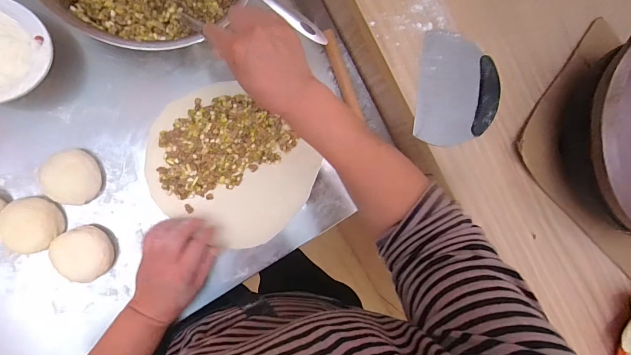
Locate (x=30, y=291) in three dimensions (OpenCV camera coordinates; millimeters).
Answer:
(-359, 144, 416)

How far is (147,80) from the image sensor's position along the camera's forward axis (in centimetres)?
44.6

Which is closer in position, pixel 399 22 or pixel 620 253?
pixel 399 22

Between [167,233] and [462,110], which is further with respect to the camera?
[462,110]

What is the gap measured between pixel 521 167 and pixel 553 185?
2.85 inches

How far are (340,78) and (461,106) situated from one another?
0.179 meters

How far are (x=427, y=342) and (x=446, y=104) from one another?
31.7 centimetres

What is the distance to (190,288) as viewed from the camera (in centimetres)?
41.3

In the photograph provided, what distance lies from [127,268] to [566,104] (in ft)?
2.144

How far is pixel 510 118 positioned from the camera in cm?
49.8

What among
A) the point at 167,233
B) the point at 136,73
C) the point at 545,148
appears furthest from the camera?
the point at 545,148

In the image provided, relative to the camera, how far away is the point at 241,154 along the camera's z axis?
472 mm

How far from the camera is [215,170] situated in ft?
1.515

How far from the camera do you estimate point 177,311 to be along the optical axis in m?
0.403

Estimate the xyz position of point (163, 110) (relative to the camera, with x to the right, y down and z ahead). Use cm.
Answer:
(-20.7, -9.2, 45.0)

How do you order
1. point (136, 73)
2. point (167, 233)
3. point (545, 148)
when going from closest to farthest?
point (167, 233), point (136, 73), point (545, 148)

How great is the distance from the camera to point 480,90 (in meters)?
0.465

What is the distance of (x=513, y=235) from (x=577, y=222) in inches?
4.81

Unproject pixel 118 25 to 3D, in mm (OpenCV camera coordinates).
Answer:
(-241, -186, 406)

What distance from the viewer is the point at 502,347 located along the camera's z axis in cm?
22.4

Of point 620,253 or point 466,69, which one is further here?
point 620,253

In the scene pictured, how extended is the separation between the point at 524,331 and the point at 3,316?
1.854 ft

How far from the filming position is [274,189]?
0.492m
